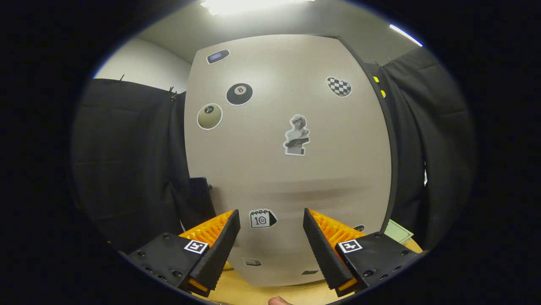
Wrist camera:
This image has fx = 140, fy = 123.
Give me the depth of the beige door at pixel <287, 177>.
I'd say 0.182 m.
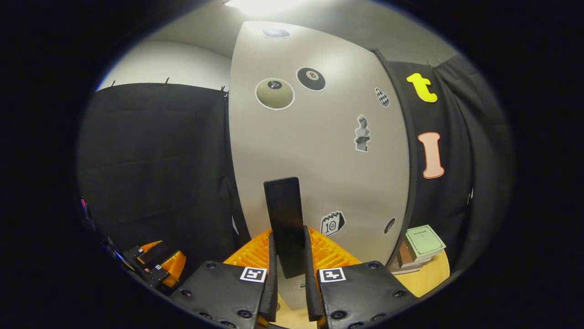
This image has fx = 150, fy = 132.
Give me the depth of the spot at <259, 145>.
I'd say 0.160 m.
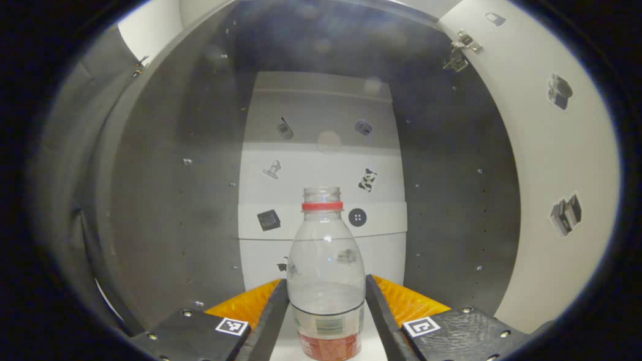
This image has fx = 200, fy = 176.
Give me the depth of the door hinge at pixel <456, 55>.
I'd say 0.219 m.
